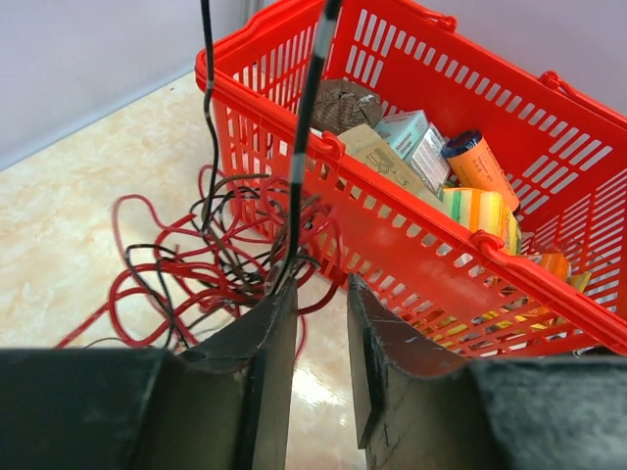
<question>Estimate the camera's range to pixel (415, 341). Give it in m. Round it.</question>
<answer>0.08 m</answer>
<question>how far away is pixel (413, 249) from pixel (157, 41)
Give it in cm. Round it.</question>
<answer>53 cm</answer>
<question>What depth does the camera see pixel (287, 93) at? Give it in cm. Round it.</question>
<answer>50 cm</answer>
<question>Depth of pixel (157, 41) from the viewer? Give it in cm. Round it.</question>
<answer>61 cm</answer>
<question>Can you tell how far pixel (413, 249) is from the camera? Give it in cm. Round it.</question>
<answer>36 cm</answer>
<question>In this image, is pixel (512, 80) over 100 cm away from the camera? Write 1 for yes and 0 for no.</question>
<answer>0</answer>
